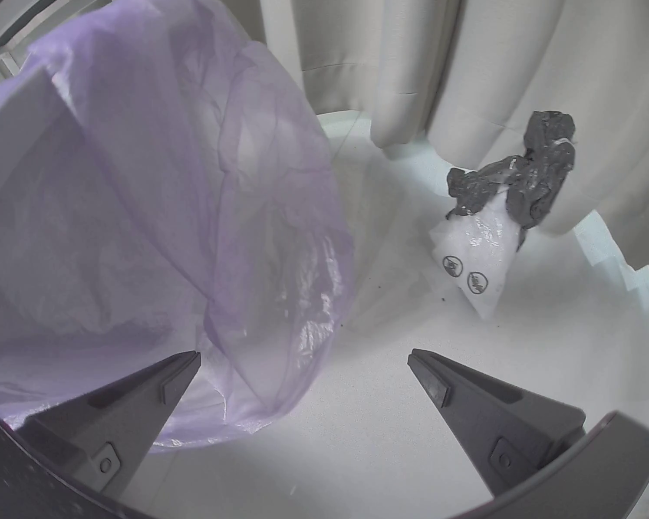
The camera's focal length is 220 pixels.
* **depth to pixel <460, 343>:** 22.0 centimeters.
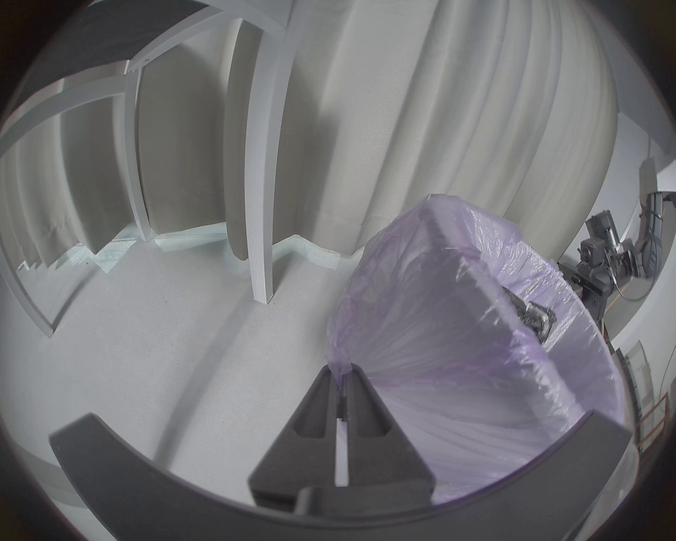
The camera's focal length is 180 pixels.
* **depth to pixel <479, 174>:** 33.0 centimeters.
